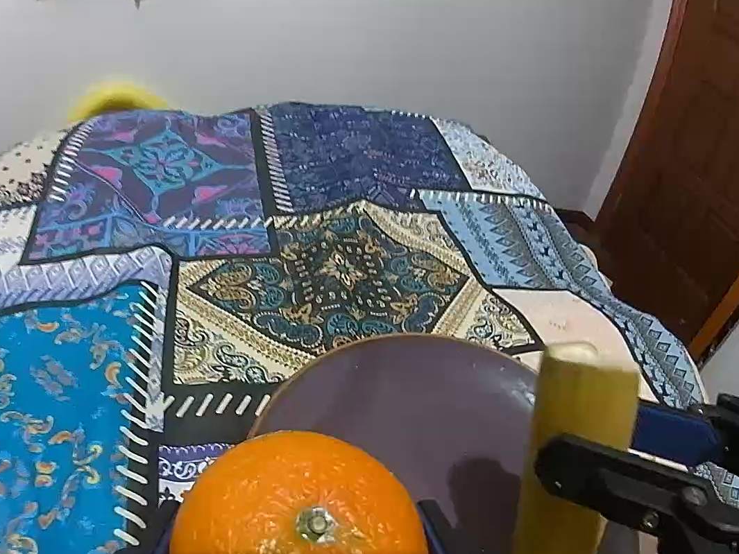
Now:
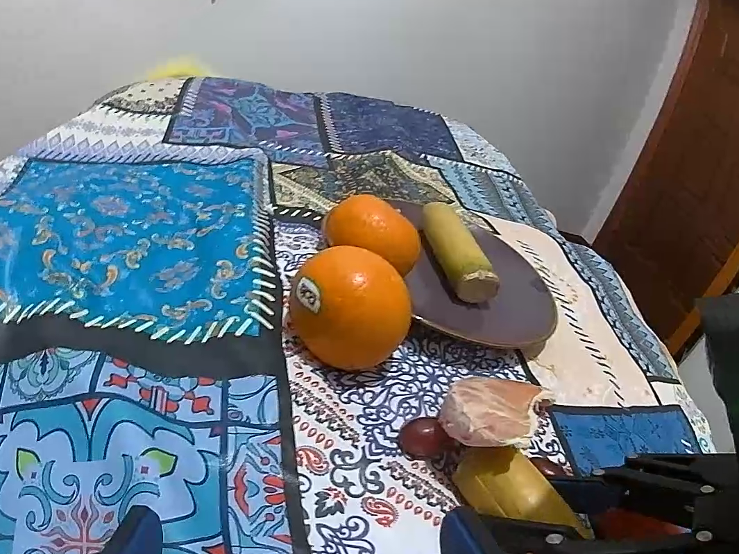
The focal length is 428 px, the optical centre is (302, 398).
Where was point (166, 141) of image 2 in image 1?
[25, 259]
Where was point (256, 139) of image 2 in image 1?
[157, 221]
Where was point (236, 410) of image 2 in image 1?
out of view
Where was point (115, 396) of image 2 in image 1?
out of view
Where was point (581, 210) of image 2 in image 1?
[581, 186]
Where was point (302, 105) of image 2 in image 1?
[234, 133]
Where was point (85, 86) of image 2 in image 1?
[10, 129]
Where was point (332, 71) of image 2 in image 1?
[289, 67]
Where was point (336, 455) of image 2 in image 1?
out of view
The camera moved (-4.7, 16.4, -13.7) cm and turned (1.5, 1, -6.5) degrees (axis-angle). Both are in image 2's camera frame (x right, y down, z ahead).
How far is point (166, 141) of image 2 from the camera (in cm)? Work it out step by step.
In image 1: (25, 259)
Lens distortion: too large to triangulate
Depth ≈ 39.1 cm
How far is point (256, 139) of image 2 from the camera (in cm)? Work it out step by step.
In image 1: (157, 221)
Lens distortion: too large to triangulate
Depth ≈ 44.2 cm
